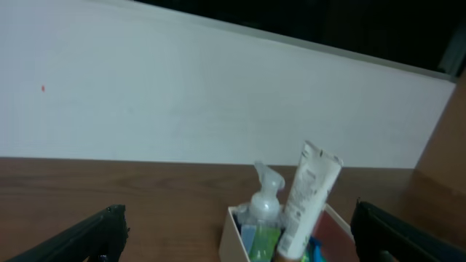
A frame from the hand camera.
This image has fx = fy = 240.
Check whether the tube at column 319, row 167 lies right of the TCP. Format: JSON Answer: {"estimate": true}
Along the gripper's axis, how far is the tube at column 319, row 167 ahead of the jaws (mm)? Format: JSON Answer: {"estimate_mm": 208}
